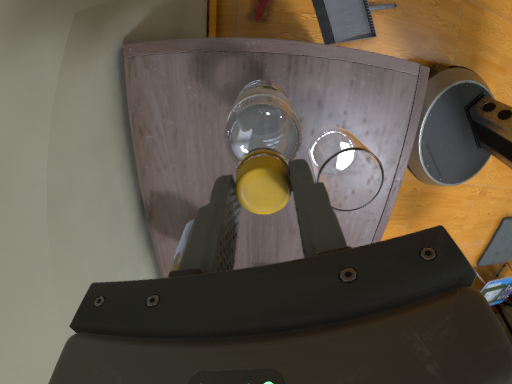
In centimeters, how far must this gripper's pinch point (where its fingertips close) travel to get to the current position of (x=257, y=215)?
27.2

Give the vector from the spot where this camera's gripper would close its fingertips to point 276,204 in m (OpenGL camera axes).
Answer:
(0.007, -0.012, 0.007)

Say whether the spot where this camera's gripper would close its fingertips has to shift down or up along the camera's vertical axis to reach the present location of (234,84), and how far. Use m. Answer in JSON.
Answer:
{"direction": "up", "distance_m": 0.130}

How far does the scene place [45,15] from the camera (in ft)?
0.480

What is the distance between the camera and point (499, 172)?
1.202 meters

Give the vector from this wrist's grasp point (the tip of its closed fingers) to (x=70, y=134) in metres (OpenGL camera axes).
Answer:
(-0.196, 0.054, -0.073)

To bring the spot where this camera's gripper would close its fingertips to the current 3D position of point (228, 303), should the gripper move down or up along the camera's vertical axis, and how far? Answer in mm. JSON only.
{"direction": "down", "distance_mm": 32}

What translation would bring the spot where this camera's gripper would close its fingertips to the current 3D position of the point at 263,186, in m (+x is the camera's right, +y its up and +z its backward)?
(-0.001, -0.003, 0.013)

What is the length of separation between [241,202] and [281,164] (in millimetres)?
30

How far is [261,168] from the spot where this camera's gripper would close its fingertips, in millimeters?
19

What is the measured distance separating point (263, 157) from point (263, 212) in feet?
0.100

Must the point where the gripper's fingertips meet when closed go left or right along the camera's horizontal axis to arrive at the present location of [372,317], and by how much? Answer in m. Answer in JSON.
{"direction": "right", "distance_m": 0.019}

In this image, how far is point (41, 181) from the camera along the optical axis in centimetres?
18.6

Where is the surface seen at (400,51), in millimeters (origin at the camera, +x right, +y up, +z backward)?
(627, 609, -927)

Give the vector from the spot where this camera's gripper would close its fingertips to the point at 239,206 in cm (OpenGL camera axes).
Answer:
(-1.4, -1.4, 0.3)

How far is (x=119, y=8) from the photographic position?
0.266m

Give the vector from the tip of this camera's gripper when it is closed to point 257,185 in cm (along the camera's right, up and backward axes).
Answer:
(-0.4, -0.2, 1.3)

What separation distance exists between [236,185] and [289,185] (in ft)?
0.092

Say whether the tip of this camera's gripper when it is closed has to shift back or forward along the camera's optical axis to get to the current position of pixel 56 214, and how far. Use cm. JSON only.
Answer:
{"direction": "forward", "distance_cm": 5.7}

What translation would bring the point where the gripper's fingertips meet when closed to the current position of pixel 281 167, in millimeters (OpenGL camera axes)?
(9, 7, 13)
